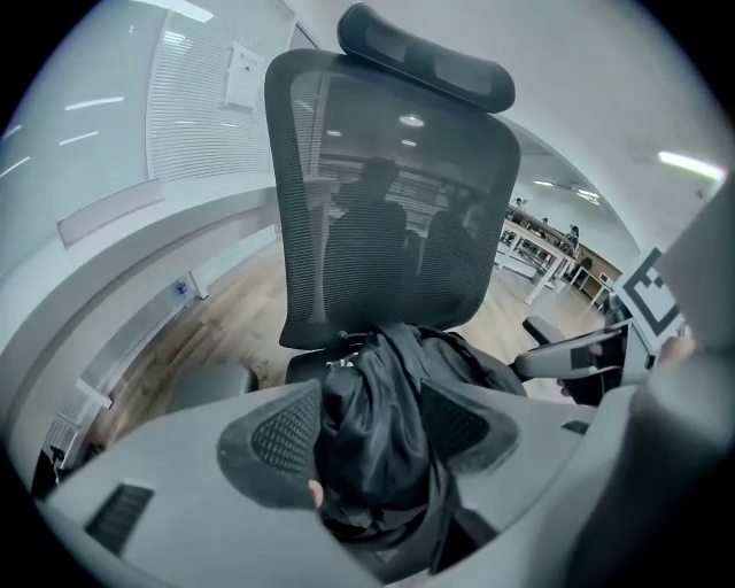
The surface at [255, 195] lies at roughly 0.19m from the camera.
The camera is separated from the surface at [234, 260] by 1.24m.
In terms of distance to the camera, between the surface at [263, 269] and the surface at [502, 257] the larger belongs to the surface at [502, 257].
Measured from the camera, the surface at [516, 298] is 1.74m away.
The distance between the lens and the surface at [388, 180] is 0.24m.
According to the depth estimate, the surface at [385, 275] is 0.30m from the camera.
